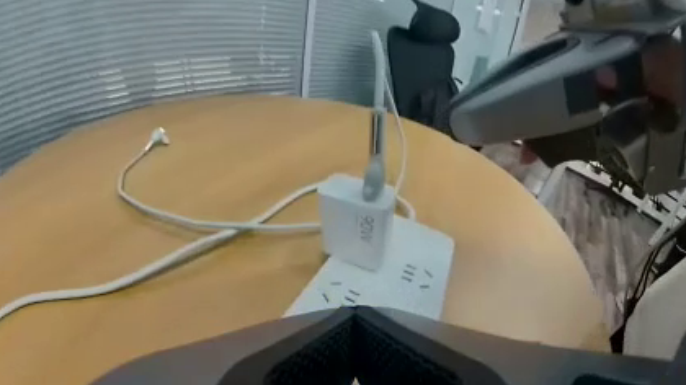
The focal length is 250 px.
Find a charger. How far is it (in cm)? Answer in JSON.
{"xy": [356, 225], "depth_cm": 15.2}
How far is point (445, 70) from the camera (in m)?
1.086
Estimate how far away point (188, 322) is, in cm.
12.4
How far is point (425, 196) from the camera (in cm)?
30.2
